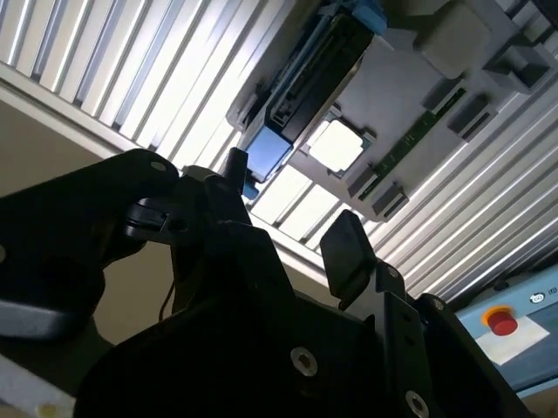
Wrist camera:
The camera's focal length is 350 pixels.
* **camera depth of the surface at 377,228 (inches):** 16
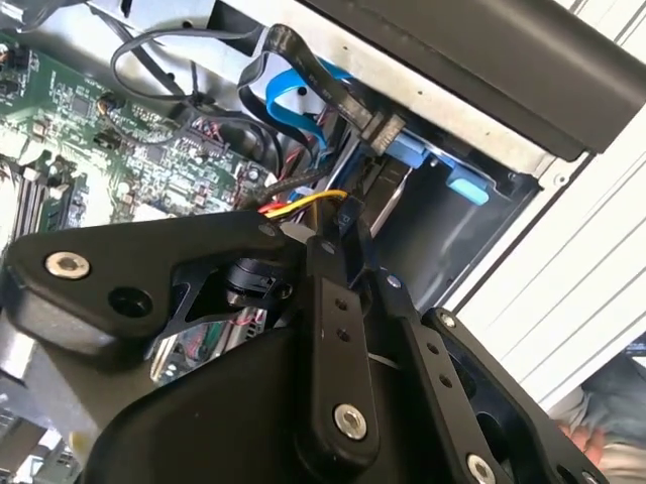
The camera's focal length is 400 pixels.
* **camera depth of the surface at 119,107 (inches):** 11
